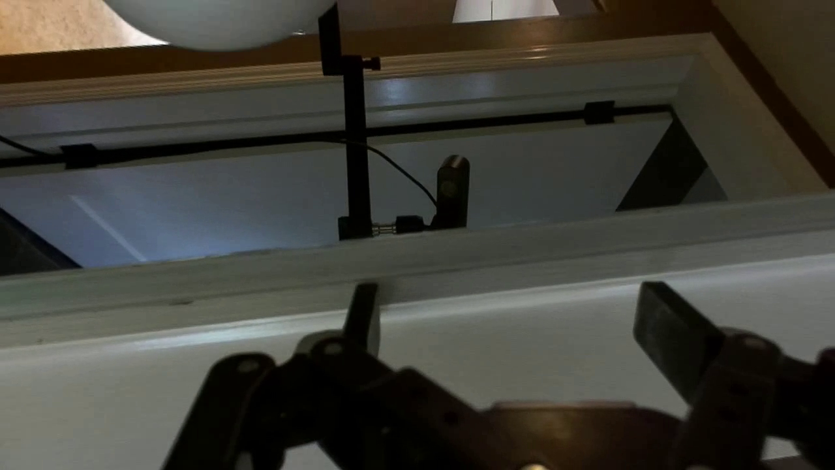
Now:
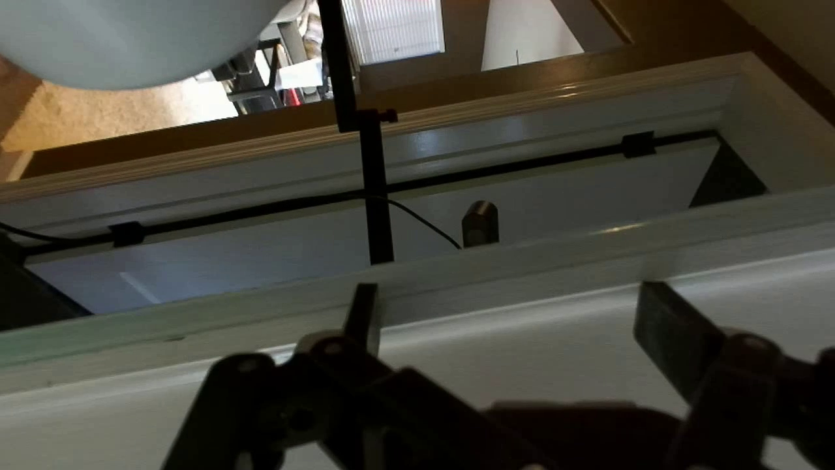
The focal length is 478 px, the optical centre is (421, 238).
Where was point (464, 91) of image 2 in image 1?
[439, 41]
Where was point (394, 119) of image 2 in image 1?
[377, 67]
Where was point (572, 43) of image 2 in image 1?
[547, 3]
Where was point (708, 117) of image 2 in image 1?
[665, 93]
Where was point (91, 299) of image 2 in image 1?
[39, 223]
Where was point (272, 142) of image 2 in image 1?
[240, 74]
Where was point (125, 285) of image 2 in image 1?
[76, 209]
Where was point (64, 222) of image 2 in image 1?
[11, 138]
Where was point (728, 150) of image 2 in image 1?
[679, 126]
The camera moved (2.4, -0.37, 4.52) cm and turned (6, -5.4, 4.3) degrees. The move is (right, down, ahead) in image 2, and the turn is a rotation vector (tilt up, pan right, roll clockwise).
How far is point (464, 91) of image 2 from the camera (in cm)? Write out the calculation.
In image 1: (439, 41)
Lens distortion: small
Without the rotation = (439, 41) rotated by (-6, 5.4, -4.3) degrees = (470, 94)
Shift in x = 470 - 464 = 6 px, too small to triangulate
Depth ≈ 135.9 cm
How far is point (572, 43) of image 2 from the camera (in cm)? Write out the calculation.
In image 1: (547, 3)
Lens distortion: small
Without the rotation = (547, 3) rotated by (-6, 5.4, -4.3) degrees = (573, 47)
Shift in y = 47 - 43 = 4 px, too small to triangulate
Depth ≈ 208.7 cm
